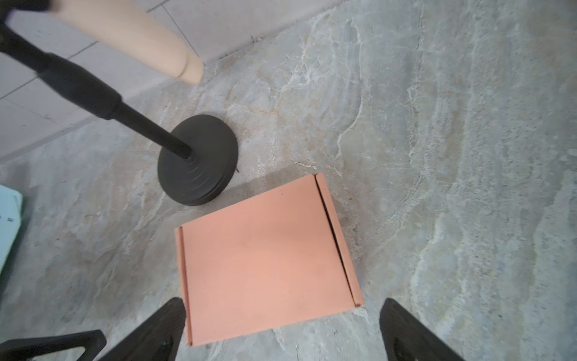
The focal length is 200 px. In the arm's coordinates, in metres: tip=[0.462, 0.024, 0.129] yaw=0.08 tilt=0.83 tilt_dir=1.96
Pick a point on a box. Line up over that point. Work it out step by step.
Box: pixel (267, 271)
Where the gripper would land: (304, 291)
Gap right in the image: about -0.032 m
Gap up in the image: about 0.015 m
Image right, in the arm's axes = (cos(yaw), sin(yaw)) = (cos(0.08), sin(0.08)) = (0.997, 0.080)
Image up, in the arm's axes = (-sin(yaw), cos(yaw)) = (-0.080, 0.997)
Move = gap right * image right + gap up * image up = -0.032 * (0.997, 0.080) + 0.015 * (-0.080, 0.997) = (-0.033, 0.012) m
New position = tip + move = (0.462, 0.024) + (-0.033, 0.012) = (0.429, 0.036) m
Length of the move = sqrt((-0.033)^2 + 0.012^2) = 0.035 m
Lined up before the move (within 0.02 m)? 0.035 >= 0.02, so no
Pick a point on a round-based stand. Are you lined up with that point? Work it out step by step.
Round-based stand: pixel (193, 179)
Where the gripper would land: (304, 291)
Gap right in the image: about -0.135 m
Gap up in the image: about 0.112 m
Image right, in the arm's axes = (cos(yaw), sin(yaw)) = (cos(0.08), sin(0.08)) = (0.997, 0.080)
Image up, in the arm's axes = (-sin(yaw), cos(yaw)) = (-0.080, 0.997)
Move = gap right * image right + gap up * image up = -0.135 * (0.997, 0.080) + 0.112 * (-0.080, 0.997) = (-0.144, 0.101) m
New position = tip + move = (0.462, 0.024) + (-0.144, 0.101) = (0.318, 0.125) m
Length of the move = sqrt((-0.144)^2 + 0.101^2) = 0.176 m
Lined up (within 0.02 m)? 0.176 >= 0.02, so no
